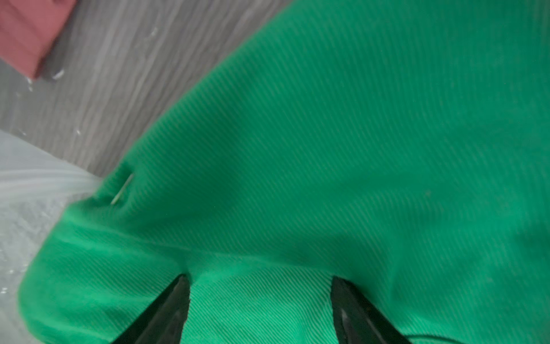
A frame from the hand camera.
Tell me how far into the scene the spot at pixel x=416, y=139 sits, measured from the camera. Answer: Measured from the camera, the spot at pixel x=416, y=139 is 2.7 in away.
Please tell me the depth of the spot at pixel x=379, y=328 as seen from the camera. Answer: Judging by eye, the spot at pixel x=379, y=328 is 2.5 in from the camera.
Could you estimate how far the spot at pixel x=487, y=220 is from the camera? Answer: Seen from the camera, the spot at pixel x=487, y=220 lies at a depth of 2.8 in.
Compute the depth of the spot at pixel x=129, y=196 in camera coordinates. Answer: Looking through the camera, the spot at pixel x=129, y=196 is about 3.3 in away.
